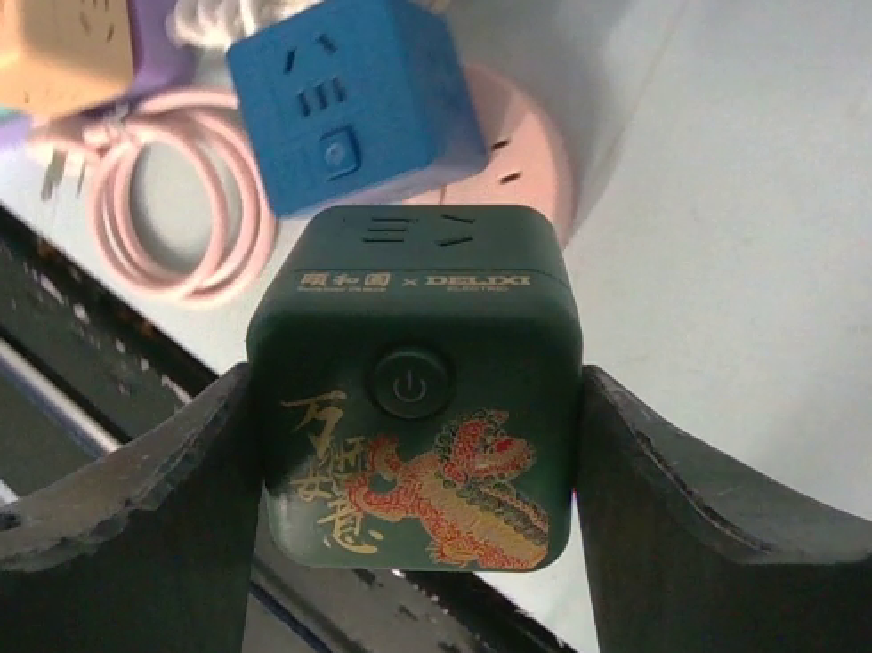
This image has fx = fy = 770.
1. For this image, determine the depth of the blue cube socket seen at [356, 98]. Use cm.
I'd estimate 23.0 centimetres.
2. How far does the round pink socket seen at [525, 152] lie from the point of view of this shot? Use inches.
Estimated at 10.9 inches.
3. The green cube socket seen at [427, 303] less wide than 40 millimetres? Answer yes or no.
No.
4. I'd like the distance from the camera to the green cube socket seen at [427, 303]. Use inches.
The depth is 4.9 inches.
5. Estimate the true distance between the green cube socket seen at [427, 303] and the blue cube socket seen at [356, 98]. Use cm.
About 12.3 centimetres apart.
